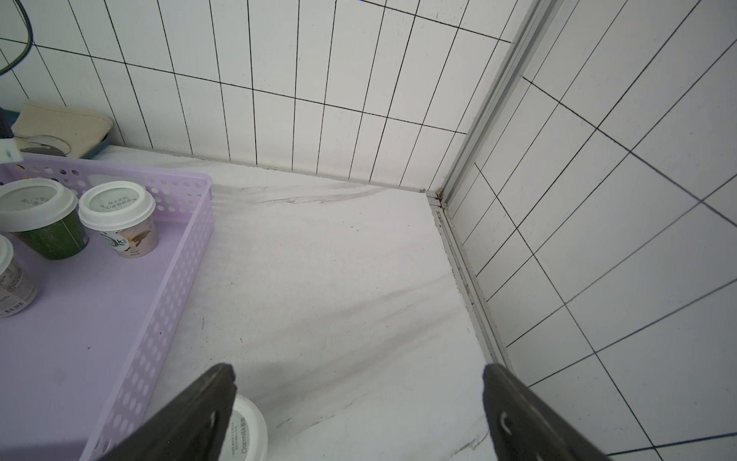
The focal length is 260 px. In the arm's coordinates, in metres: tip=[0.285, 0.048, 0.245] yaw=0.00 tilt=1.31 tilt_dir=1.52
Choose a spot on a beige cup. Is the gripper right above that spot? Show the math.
Beige cup: pixel (120, 236)
Going straight down, the gripper lands: below the picture
Error right in the picture ~ -0.268 m
Error up in the picture ~ 0.193 m
Picture right, in the arm's axes = (cos(yaw), sin(yaw)) = (cos(0.00), sin(0.00)) = (1.000, 0.000)
Picture up, in the arm's axes = (-sin(yaw), cos(yaw)) = (0.000, 1.000)
Move = error right * picture right + error up * picture up = -0.268 * (1.000, 0.000) + 0.193 * (0.000, 1.000) = (-0.268, 0.193) m
New position = tip + move = (0.285, 0.048) + (-0.268, 0.193) = (0.017, 0.241) m
Distance to move = sqrt((-0.268)**2 + 0.193**2) = 0.330 m
Lined up (within 0.02 m)? 0.330 >= 0.02, so no
